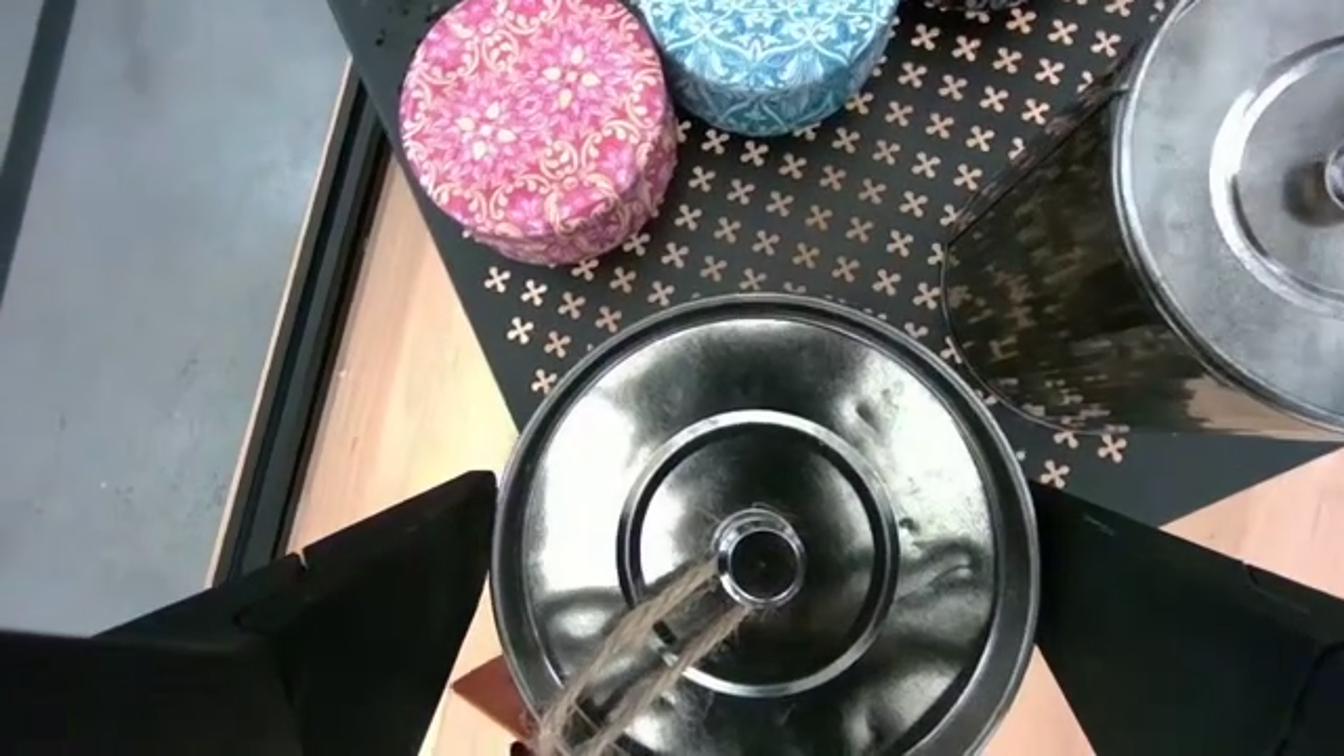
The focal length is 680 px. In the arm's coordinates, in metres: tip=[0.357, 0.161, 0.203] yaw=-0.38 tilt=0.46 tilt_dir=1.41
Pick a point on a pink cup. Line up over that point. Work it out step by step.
Pink cup: at (542, 127)
Spot straight below the gripper: (741, 503)
Gap right in the picture ≈ -0.044 m
Gap up in the picture ≈ 0.080 m
Picture right, in the arm's axes = (cos(yaw), sin(yaw)) = (cos(-0.38), sin(-0.38)) = (0.929, -0.371)
Picture up, in the arm's axes = (-sin(yaw), cos(yaw)) = (0.371, 0.929)
Move = gap right × picture right + gap up × picture up = -0.044 × (0.929, -0.371) + 0.080 × (0.371, 0.929) = (-0.011, 0.091) m
Target = tip + move = (0.357, 0.161) + (-0.011, 0.091) = (0.346, 0.252) m
Length of the move = √((-0.011)² + 0.091²) = 0.092 m
Lined up before the move (within 0.02 m)? 0.092 ≥ 0.02, so no
